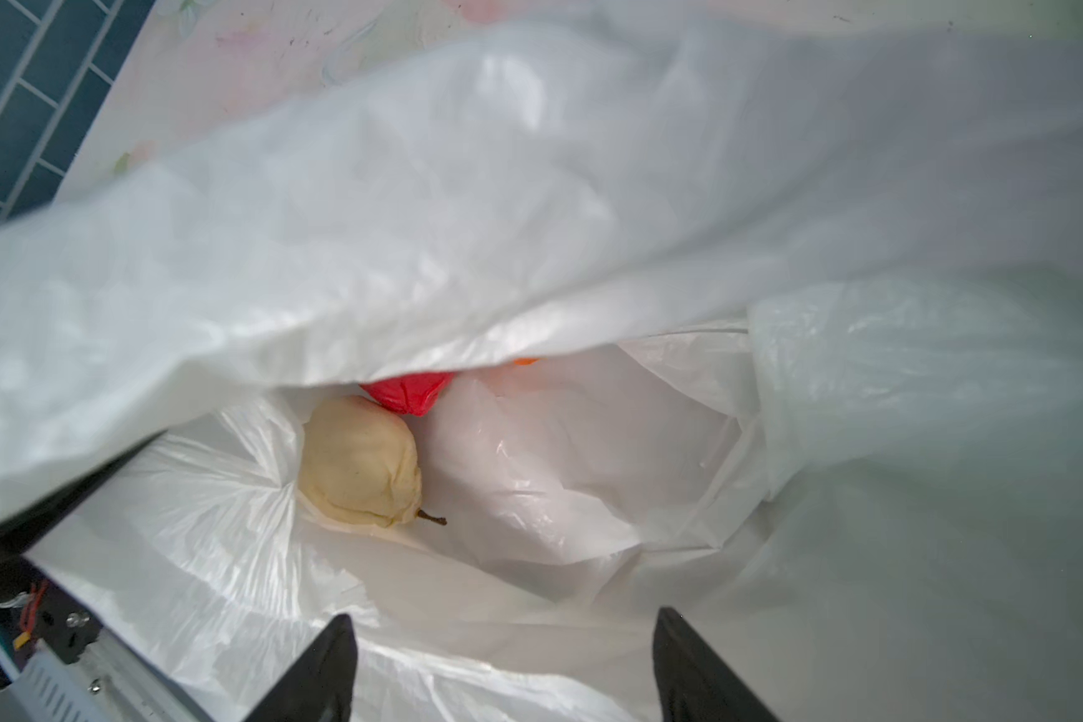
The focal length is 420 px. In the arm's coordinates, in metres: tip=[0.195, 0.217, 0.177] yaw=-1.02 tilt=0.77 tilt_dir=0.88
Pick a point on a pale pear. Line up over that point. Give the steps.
Pale pear: pixel (359, 463)
Going straight down, the gripper lands at: (578, 554)
Offset right in the image: about -0.108 m
Offset up in the image: about 0.046 m
Image right, in the arm's axes = (cos(yaw), sin(yaw)) = (cos(-1.02), sin(-1.02)) = (0.523, -0.852)
Image up, in the arm's axes = (-sin(yaw), cos(yaw)) = (0.852, 0.523)
Move = offset right * image right + offset up * image up = -0.108 * (0.523, -0.852) + 0.046 * (0.852, 0.523) = (-0.017, 0.116) m
New position = tip + move = (0.195, 0.217) + (-0.017, 0.116) = (0.178, 0.333) m
Distance to move = sqrt((-0.017)^2 + 0.116^2) = 0.117 m
Lined up before the move (within 0.02 m)? 0.117 >= 0.02, so no
